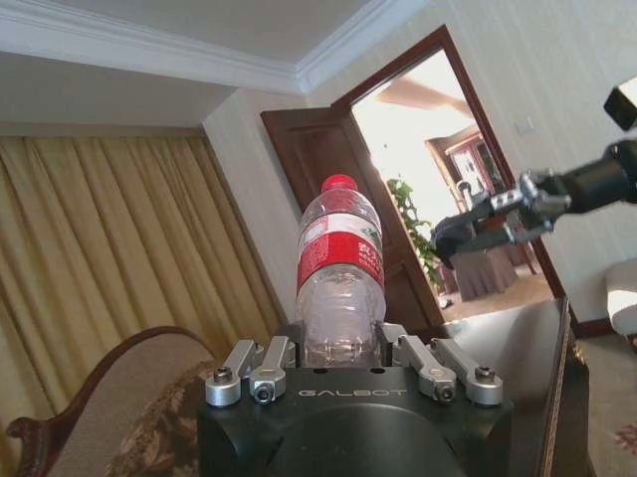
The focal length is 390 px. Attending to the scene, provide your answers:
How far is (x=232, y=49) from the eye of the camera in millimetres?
2443

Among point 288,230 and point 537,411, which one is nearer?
point 537,411

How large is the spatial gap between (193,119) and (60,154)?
829 mm

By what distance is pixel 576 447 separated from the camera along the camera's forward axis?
534mm

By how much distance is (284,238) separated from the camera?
8.247 feet

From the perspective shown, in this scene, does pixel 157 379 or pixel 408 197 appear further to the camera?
pixel 408 197

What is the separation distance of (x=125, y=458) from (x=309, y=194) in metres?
1.584

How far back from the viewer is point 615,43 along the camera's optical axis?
77.32 inches

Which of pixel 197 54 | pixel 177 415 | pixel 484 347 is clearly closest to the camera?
pixel 484 347

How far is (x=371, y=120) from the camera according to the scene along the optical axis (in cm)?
287.3

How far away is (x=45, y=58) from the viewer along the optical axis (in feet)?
5.197

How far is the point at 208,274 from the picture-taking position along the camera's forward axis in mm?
2755

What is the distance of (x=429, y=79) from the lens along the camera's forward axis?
256.8cm

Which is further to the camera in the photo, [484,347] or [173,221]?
[173,221]

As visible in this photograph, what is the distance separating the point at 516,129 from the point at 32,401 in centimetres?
288.1

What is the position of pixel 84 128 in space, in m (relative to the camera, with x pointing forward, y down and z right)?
(2.340, -0.694, -1.420)

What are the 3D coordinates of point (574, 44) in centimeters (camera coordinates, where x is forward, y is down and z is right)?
(205.2, -105.6, 134.5)

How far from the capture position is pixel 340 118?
9.316 feet

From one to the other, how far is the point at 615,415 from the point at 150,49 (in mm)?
2723

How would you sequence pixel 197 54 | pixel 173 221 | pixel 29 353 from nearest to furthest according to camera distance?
pixel 29 353
pixel 197 54
pixel 173 221

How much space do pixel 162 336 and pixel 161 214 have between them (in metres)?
1.141

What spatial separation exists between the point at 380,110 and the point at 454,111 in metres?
0.533

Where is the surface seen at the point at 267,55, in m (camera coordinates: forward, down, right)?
(2.677, -1.297, -0.363)
